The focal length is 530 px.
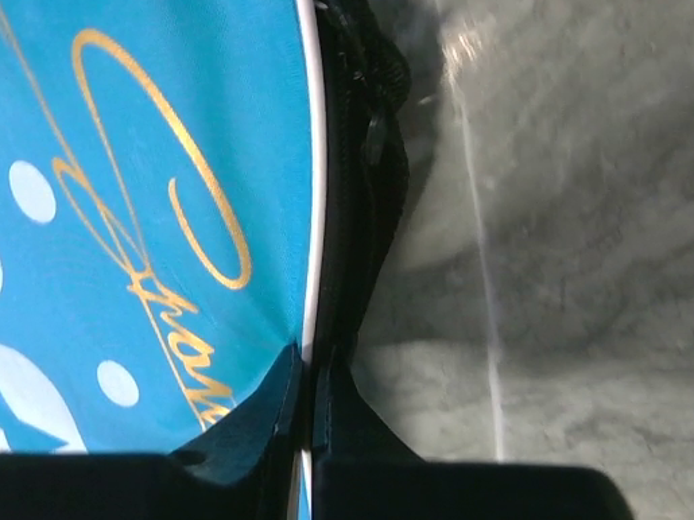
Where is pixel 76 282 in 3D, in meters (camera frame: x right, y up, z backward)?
(-0.099, -0.008, -0.191)

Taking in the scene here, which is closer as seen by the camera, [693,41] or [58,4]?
[693,41]

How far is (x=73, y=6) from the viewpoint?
0.13 metres

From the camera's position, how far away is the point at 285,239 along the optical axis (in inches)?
5.46

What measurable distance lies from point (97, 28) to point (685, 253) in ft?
0.48

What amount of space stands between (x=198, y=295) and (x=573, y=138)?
0.12m

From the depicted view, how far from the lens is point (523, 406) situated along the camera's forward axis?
14.2cm

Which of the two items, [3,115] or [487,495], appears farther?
[3,115]

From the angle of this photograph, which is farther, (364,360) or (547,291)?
(364,360)

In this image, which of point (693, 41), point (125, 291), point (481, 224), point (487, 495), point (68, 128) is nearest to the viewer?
point (487, 495)

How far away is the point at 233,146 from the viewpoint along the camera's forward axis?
13.3 centimetres

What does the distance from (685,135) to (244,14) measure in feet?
0.30

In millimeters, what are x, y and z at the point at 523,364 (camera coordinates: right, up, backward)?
(45, -27, -136)

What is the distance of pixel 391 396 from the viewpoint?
161 mm

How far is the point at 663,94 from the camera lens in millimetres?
98

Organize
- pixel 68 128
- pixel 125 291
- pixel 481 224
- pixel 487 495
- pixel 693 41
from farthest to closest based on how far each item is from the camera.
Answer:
pixel 125 291
pixel 68 128
pixel 481 224
pixel 693 41
pixel 487 495

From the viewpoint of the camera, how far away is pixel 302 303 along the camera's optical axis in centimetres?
14.1

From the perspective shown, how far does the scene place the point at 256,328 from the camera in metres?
0.16

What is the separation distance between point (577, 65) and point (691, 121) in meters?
0.02

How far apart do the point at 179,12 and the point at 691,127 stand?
0.360 feet

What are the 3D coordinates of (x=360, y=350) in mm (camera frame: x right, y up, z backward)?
(4, -27, -157)

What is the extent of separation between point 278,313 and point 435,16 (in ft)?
0.28

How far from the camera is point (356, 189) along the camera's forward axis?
122mm
